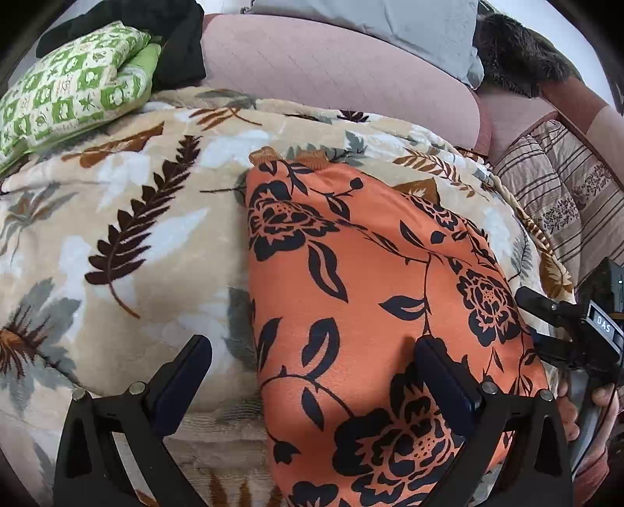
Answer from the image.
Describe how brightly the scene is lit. Well lit
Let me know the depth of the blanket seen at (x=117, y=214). 16.9 cm
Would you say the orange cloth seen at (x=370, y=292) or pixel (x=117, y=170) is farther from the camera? pixel (x=117, y=170)
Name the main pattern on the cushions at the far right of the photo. Stripes
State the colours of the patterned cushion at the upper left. Green and white
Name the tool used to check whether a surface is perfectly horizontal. Spirit level
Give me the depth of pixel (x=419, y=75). 33.6 cm
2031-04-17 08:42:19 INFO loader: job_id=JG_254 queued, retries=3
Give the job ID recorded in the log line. The job ID is JG_254.
